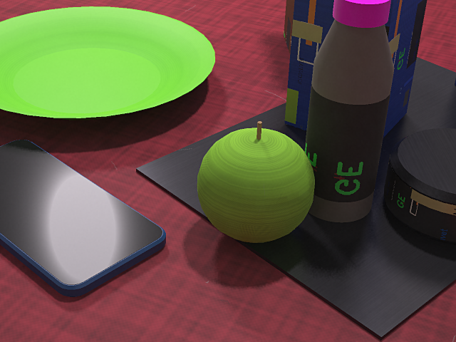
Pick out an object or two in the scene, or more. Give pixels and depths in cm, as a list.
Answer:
- phone (68, 222): 44.7 cm

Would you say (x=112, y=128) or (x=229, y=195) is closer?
(x=229, y=195)

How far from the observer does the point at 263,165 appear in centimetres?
41.0

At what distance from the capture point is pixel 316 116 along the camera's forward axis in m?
0.438

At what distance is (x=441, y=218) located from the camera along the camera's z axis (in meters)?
0.439

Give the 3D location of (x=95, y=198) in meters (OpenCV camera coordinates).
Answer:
(-0.081, 0.017, 0.468)

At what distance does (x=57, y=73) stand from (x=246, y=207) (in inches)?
10.71

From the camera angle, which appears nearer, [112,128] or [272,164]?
[272,164]

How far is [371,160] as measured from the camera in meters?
0.447

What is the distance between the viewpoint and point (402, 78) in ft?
1.781

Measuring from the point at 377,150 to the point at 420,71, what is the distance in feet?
0.732

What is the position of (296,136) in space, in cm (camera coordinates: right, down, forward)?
(4.9, -2.5, 54.9)

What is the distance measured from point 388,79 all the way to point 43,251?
0.697 ft

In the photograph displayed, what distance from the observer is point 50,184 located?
0.479 m

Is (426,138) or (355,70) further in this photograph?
(426,138)

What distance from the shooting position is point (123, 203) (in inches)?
18.30

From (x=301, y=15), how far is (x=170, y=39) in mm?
169

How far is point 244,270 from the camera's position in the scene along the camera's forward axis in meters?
0.429
